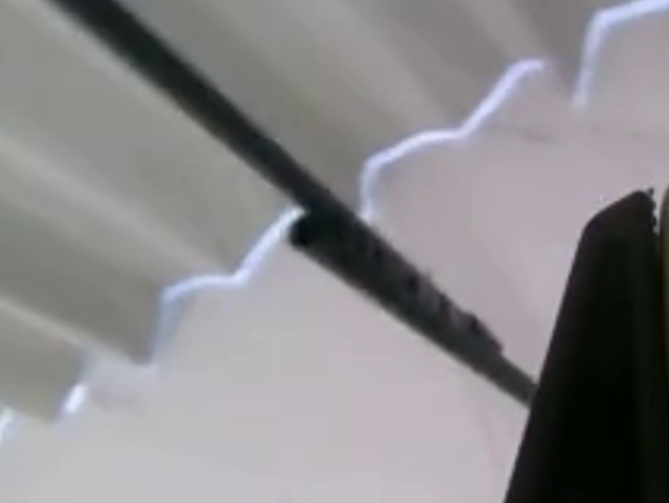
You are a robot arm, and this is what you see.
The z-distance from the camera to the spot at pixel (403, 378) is 1.47 m.
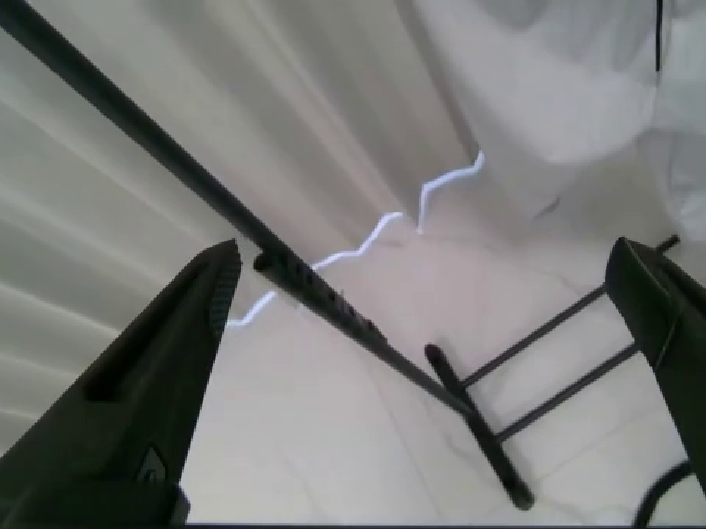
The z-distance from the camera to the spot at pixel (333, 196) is 1.33 m.
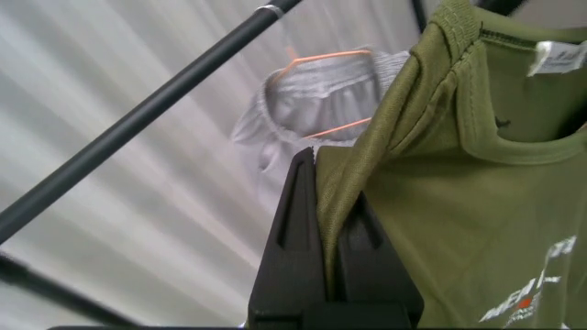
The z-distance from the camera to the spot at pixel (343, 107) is 0.49 m.
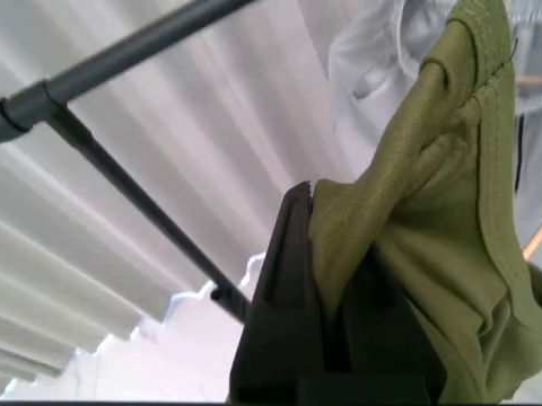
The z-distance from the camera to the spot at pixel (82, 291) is 1.37 m.
